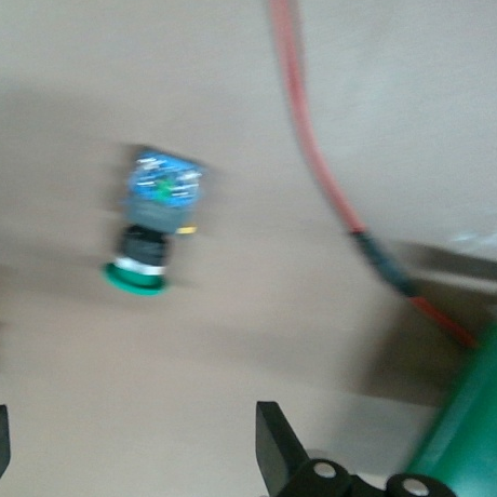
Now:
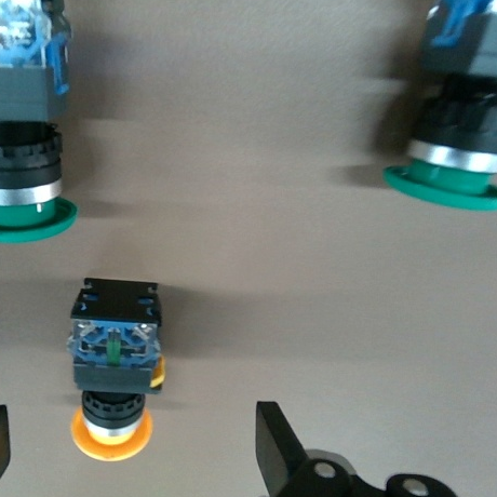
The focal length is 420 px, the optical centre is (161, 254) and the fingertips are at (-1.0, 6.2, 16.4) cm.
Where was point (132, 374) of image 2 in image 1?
out of view
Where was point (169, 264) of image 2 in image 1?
out of view
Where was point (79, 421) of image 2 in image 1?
out of view
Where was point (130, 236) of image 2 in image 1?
out of view
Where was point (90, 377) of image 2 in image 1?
out of view
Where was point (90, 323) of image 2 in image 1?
out of view
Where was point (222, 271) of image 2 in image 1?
[16, 310]
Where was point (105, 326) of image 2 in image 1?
out of view
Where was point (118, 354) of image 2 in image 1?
out of view
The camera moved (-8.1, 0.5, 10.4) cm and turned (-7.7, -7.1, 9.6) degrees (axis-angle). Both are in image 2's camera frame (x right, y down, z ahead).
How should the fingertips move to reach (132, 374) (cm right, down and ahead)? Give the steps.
Same point in image 1: out of view, so can't triangulate
Depth by eye ≈ 17.2 cm
Right of the camera = (x − centre x) × depth ÷ focal length = (132 − 161) × 17.2 ÷ 420 = -1.2 cm
Down from the camera = (y − centre y) × depth ÷ focal length = (374 − 254) × 17.2 ÷ 420 = 4.9 cm
From the fingertips = (right, down, depth) − fingertips = (-1.2, 4.9, 17.2) − (-1.0, 6.2, 16.4) = (-0.2, -1.3, 0.8) cm
Between the fingers? maybe
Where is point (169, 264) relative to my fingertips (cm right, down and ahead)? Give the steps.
Same point in image 1: out of view, so can't triangulate
Depth by eye ≈ 18.0 cm
Right of the camera = (x − centre x) × depth ÷ focal length = (169 − 161) × 18.0 ÷ 420 = 0.3 cm
Down from the camera = (y − centre y) × depth ÷ focal length = (264 − 254) × 18.0 ÷ 420 = 0.4 cm
From the fingertips = (right, down, depth) − fingertips = (0.3, 0.4, 18.0) − (-1.0, 6.2, 16.4) = (1.3, -5.8, 1.6) cm
Between the fingers? no
